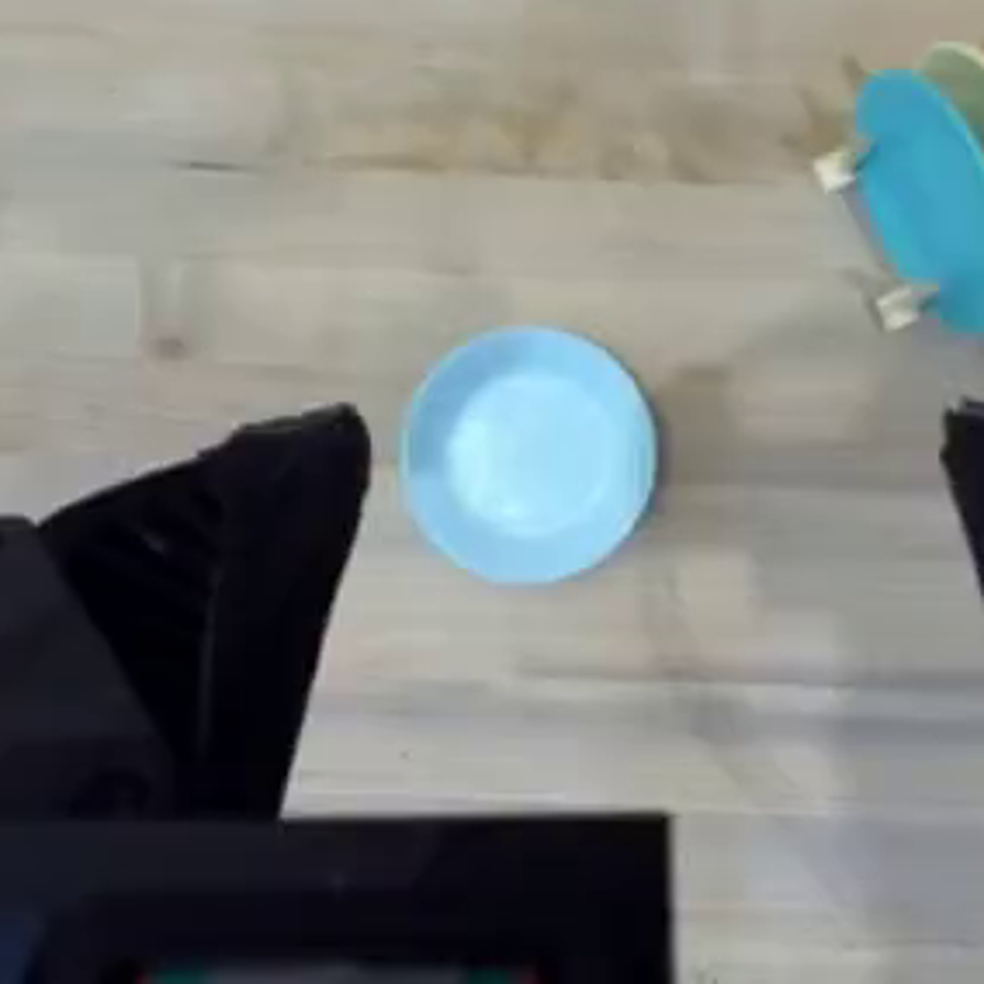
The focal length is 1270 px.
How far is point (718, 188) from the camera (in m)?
0.579
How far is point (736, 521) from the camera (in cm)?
57.1
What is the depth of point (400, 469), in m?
0.571
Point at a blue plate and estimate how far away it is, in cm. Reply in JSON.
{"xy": [531, 431], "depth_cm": 56.9}
